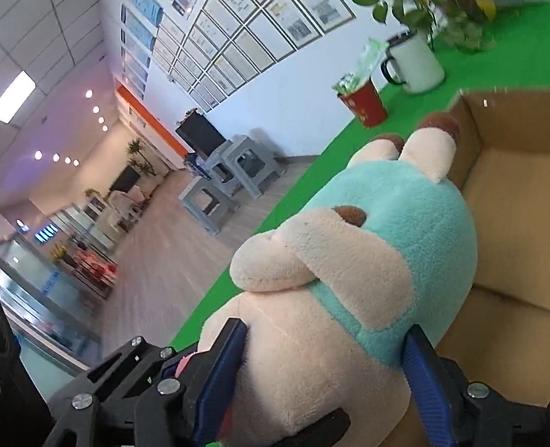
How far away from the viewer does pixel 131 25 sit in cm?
254.4

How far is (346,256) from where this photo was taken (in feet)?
0.336

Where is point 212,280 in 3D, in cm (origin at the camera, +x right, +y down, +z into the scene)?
(-49.2, 42.9, 234.7)

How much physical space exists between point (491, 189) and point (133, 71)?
4.710m

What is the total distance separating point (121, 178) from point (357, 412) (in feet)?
23.211

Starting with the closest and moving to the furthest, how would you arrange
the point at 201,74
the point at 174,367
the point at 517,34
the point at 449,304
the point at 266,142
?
1. the point at 449,304
2. the point at 174,367
3. the point at 517,34
4. the point at 201,74
5. the point at 266,142

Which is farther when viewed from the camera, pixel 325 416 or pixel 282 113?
pixel 282 113

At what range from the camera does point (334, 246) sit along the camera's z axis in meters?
0.105

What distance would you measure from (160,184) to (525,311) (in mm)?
6850

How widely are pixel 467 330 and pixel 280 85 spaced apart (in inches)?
78.31

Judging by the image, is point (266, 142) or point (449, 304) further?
point (266, 142)

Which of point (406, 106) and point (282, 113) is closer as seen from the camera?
point (406, 106)

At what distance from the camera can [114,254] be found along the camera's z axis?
5989 millimetres

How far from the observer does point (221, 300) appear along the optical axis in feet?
1.573

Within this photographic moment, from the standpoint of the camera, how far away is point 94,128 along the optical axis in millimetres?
5769

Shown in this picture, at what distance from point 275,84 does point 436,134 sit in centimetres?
202.5

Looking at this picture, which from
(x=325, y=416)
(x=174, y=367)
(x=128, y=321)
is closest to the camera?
(x=325, y=416)

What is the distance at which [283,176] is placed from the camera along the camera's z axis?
2.720m

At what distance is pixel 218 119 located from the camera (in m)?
3.226

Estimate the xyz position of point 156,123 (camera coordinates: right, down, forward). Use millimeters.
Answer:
(-2239, -1841, 5269)

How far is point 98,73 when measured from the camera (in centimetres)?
435.3

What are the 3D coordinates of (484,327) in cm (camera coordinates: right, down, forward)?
(14.7, 7.4, 17.5)

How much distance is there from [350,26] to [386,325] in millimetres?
1404
